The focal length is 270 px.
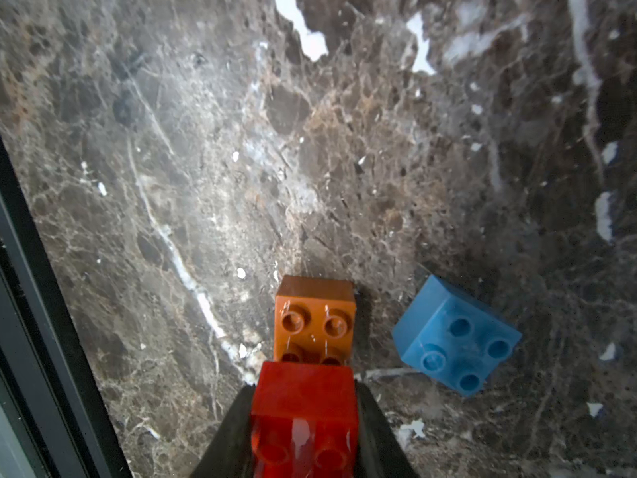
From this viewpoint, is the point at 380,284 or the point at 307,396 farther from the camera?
the point at 380,284

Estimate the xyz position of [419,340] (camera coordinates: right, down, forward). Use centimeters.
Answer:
(3.9, 3.7, 10.7)

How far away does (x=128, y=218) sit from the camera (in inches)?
4.65

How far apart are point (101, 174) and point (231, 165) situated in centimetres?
6.1

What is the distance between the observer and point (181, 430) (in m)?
0.149

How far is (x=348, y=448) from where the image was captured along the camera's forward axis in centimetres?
7.4

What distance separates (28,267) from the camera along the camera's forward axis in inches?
4.93

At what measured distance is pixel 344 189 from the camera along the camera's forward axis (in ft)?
0.367

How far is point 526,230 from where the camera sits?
11.4 centimetres

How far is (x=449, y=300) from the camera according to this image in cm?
10.2

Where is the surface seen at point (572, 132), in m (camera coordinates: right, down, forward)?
(0.091, -0.036, 0.105)

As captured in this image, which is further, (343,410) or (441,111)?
(441,111)

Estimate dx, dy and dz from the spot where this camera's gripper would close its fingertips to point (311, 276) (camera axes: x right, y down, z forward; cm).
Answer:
(0.3, -3.7, 2.8)

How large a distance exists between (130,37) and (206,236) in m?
0.077

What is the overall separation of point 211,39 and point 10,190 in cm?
11.7

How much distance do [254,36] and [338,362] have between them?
117 mm

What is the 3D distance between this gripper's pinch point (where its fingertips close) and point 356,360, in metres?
0.046

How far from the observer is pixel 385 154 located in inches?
4.26

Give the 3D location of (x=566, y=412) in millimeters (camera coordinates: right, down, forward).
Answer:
(117, 77, 135)

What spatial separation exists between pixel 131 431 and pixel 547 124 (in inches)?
9.81

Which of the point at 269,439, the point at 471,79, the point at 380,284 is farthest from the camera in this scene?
the point at 380,284

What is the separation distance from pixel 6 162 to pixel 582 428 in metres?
0.297

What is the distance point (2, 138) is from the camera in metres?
0.111

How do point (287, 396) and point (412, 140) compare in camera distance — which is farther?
point (412, 140)

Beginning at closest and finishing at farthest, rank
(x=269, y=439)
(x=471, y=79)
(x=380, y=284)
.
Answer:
(x=269, y=439), (x=471, y=79), (x=380, y=284)

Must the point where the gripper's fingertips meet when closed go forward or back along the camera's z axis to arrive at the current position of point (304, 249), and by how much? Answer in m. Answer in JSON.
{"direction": "forward", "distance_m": 0.025}

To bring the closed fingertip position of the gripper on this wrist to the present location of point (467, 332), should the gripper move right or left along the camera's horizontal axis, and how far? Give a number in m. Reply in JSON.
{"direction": "right", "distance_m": 0.060}
